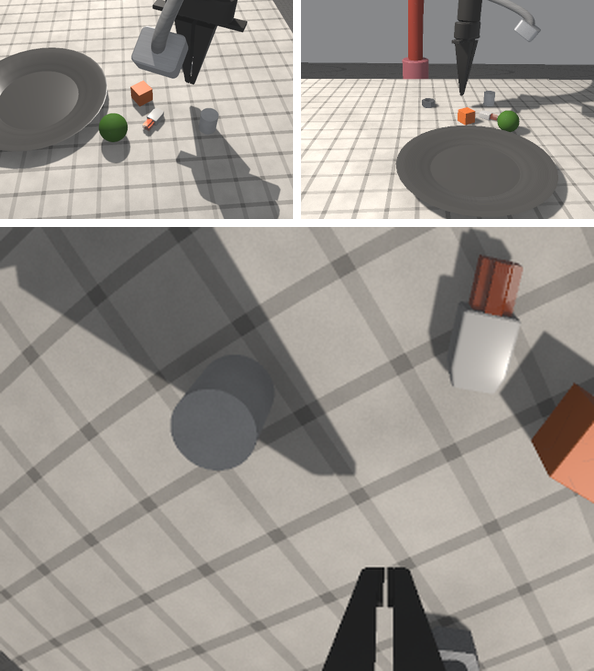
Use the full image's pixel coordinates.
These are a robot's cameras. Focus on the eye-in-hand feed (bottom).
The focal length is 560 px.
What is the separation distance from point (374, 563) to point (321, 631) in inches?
1.72

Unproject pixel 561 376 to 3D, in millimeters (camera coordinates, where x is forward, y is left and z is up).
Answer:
(160, -82, 24)

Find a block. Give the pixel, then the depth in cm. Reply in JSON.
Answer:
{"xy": [589, 446], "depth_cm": 14.4}

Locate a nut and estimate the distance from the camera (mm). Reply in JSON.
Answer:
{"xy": [458, 649], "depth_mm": 204}

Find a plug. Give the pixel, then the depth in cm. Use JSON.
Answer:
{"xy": [486, 328], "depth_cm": 14.6}

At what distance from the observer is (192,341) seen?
172mm

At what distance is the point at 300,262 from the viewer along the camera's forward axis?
6.16 inches

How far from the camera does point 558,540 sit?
0.188 m

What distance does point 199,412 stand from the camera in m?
0.150

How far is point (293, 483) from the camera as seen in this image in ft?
0.627

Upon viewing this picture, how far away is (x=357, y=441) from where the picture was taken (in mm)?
181

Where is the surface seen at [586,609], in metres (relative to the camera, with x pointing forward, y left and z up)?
(0.202, -0.118, -0.066)

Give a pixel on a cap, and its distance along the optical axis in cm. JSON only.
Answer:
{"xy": [222, 412], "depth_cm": 14.9}

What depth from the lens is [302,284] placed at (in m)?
0.159

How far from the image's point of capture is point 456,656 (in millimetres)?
203
